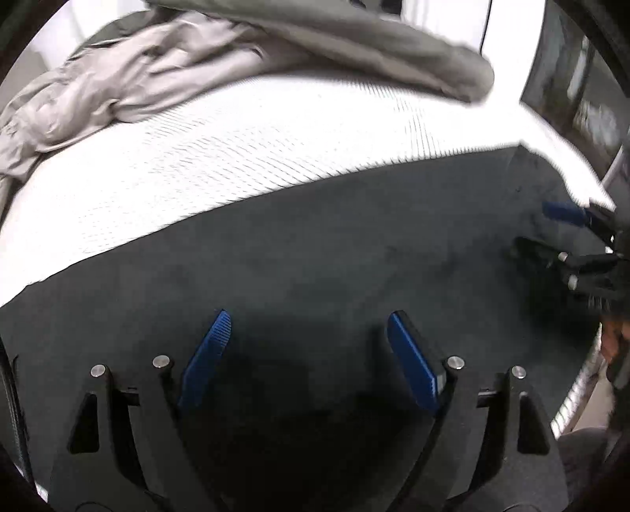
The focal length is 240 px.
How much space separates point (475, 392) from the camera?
2.20 inches

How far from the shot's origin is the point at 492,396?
0.054 metres

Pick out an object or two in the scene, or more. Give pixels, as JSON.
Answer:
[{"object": "bed", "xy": [236, 158]}, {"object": "black pants", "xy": [335, 252]}]

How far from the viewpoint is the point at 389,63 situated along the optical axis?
31.7 centimetres

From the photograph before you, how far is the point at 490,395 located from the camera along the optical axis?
5.4cm

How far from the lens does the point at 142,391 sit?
54 millimetres

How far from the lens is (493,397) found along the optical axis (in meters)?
0.054

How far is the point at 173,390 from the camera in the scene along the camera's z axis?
61mm

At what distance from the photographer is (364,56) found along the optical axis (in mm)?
316
